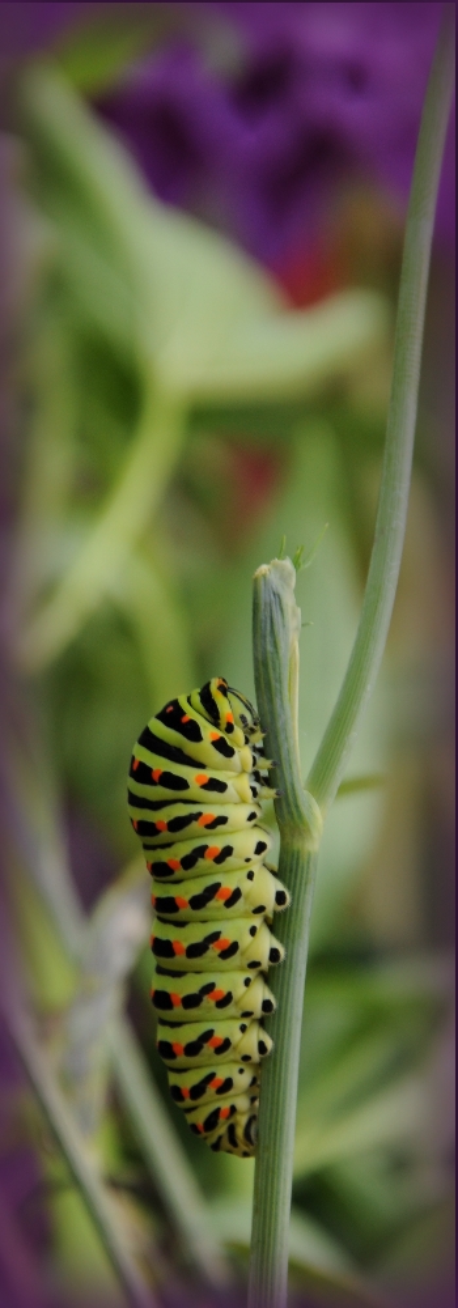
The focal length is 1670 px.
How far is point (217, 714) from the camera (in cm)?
13.3
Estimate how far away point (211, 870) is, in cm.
13.3
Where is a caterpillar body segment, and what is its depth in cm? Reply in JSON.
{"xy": [211, 905], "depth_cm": 13.3}
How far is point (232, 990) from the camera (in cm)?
13.0
